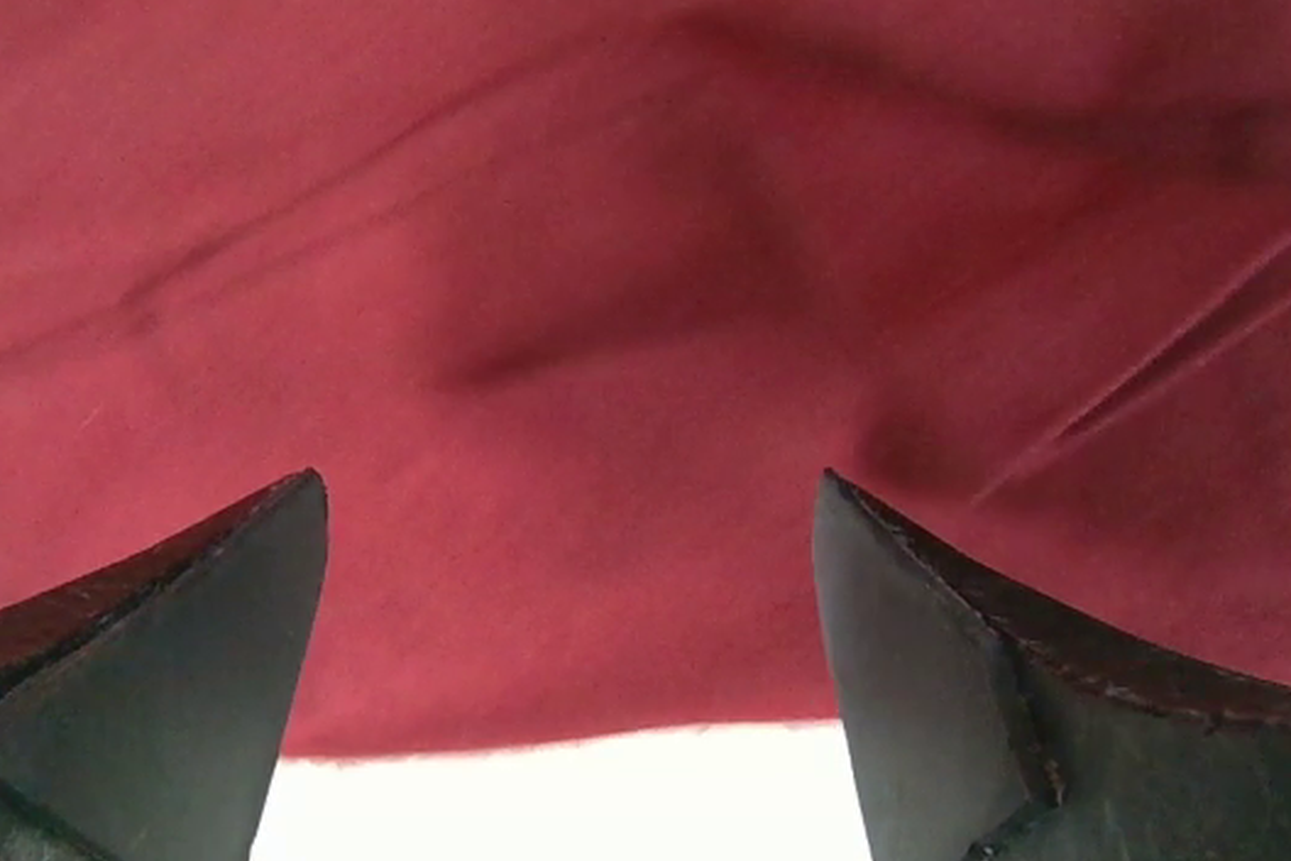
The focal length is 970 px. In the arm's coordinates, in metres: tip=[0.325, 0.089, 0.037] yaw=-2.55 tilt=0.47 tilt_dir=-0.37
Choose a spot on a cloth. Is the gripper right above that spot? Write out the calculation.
Cloth: pixel (575, 177)
Spot straight below the gripper: (610, 422)
Gap right in the image ≈ -0.005 m
Gap up in the image ≈ 0.043 m
Image right, in the arm's axes = (cos(yaw), sin(yaw)) = (cos(-2.55), sin(-2.55)) = (-0.830, -0.558)
Image up, in the arm's axes = (-sin(yaw), cos(yaw)) = (0.558, -0.830)
Move = gap right · image right + gap up · image up = -0.005 · (-0.830, -0.558) + 0.043 · (0.558, -0.830) = (0.028, -0.033) m
Target = tip + move = (0.325, 0.089) + (0.028, -0.033) = (0.353, 0.056) m
Length of the move = √(0.028² + (-0.033)²) = 0.043 m
Lined up (within 0.02 m)? 0.043 ≥ 0.02, so no
